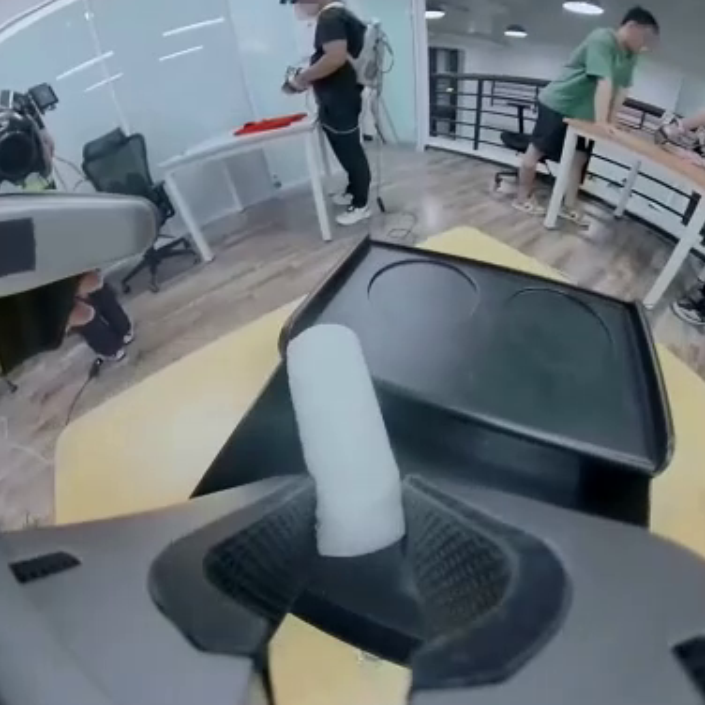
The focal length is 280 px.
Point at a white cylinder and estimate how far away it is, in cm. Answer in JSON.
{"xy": [342, 432], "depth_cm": 10.8}
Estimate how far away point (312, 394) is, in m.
0.113
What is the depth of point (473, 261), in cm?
22.2
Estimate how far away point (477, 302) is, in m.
0.196
